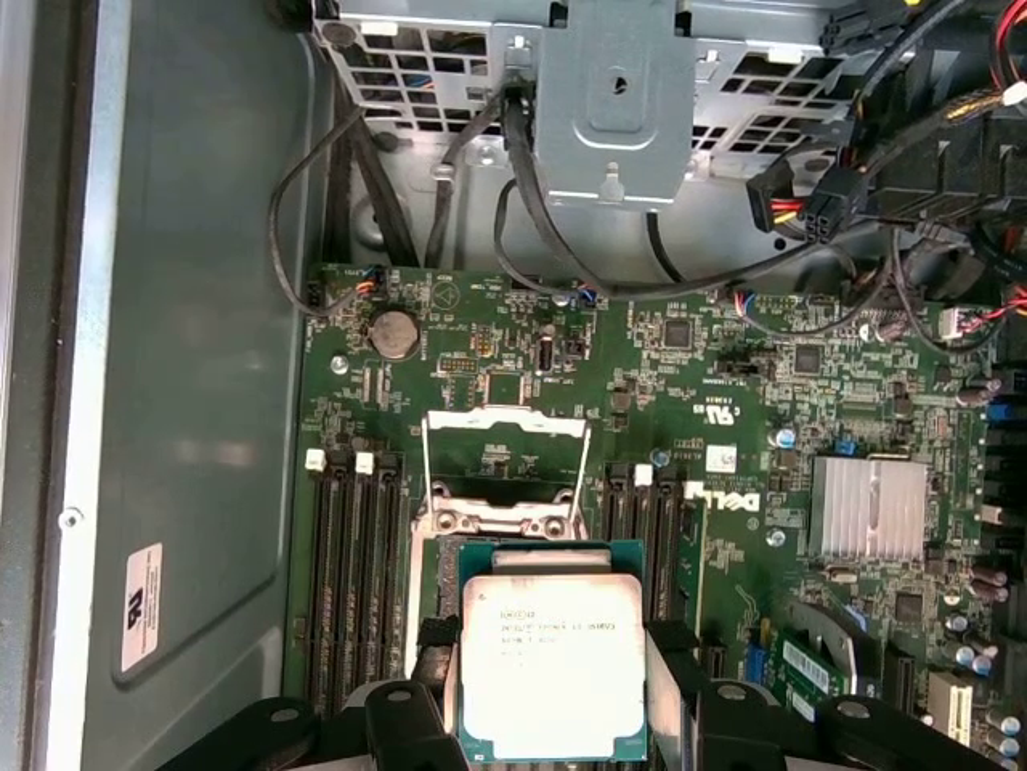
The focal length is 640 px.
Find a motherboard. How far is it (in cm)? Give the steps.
Position in the image: (796, 477)
Edges: (295, 487), (984, 527)
Size in pixels = √((984 − 295)² + (527 − 487)²) = 690 px
Real size ≈ 30.3 cm
Distance = focal length × real size ÷ size in pixels = 640 × 30.3 ÷ 690 = 28.1 cm
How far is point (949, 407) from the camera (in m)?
0.278
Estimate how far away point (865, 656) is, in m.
0.210
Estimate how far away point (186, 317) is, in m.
0.181
